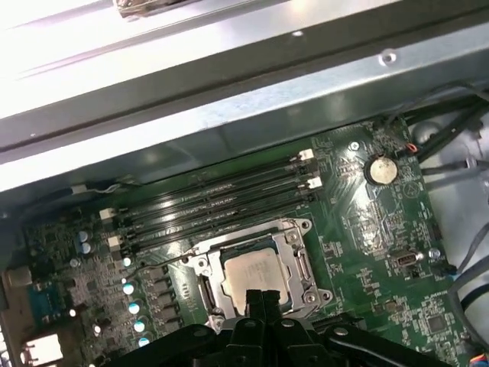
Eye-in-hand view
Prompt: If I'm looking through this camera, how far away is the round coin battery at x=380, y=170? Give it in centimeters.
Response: Its depth is about 22.2 cm.

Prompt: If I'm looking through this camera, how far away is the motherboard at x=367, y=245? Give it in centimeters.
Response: Its depth is about 22.7 cm.

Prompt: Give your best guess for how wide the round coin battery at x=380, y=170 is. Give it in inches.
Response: Maybe 0.9 in.

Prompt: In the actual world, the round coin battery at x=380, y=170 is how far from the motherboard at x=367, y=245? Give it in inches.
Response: About 2.2 in, straight-line.

